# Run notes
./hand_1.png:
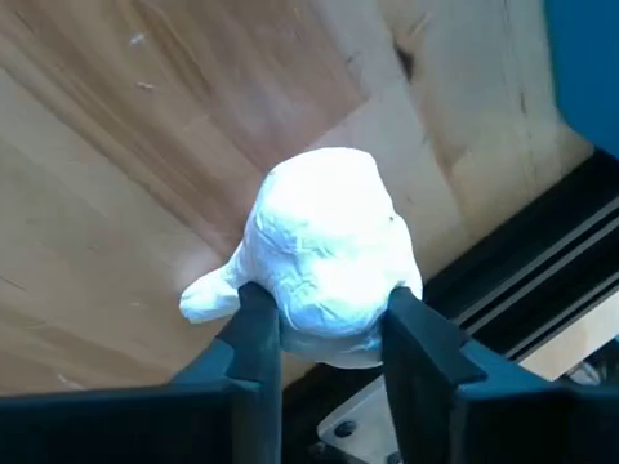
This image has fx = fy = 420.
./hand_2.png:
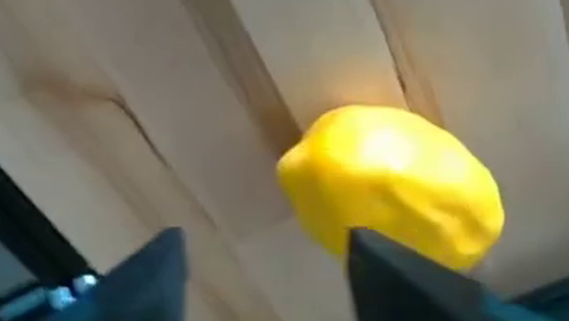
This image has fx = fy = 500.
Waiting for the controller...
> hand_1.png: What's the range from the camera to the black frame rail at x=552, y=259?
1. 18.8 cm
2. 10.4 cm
1
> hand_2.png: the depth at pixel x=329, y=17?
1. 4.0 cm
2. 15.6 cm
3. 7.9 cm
2
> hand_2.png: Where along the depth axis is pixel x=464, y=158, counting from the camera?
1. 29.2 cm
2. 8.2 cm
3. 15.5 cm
3
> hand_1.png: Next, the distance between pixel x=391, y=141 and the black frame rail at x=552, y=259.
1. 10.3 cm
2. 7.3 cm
1
